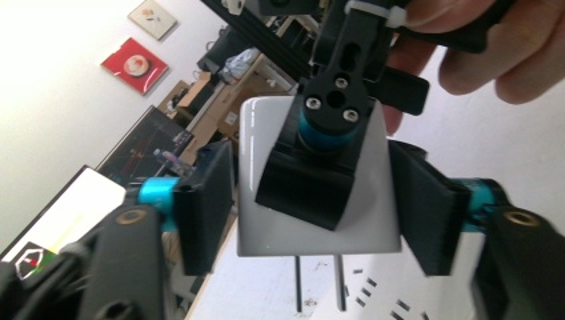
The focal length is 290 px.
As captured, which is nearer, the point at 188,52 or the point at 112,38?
the point at 112,38

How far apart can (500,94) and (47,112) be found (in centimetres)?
336.3

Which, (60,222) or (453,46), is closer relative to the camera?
(453,46)

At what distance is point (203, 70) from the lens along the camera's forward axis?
3029 mm

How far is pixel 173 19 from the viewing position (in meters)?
3.356

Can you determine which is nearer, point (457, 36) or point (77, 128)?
point (457, 36)

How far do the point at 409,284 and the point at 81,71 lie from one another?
3488 millimetres

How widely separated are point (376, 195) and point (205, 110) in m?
2.769

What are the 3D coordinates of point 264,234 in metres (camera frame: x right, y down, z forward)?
(-0.005, 0.022, 0.084)

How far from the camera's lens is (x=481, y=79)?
0.118 metres

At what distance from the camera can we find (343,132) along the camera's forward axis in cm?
6.5

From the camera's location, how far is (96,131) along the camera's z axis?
2.769 m

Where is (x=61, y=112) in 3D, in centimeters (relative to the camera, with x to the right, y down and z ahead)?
(-205.0, -43.9, 266.3)

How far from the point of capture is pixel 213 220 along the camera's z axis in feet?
0.272

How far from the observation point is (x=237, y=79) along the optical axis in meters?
2.291

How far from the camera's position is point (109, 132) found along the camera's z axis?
2.822 m

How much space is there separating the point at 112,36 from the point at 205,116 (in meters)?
1.438
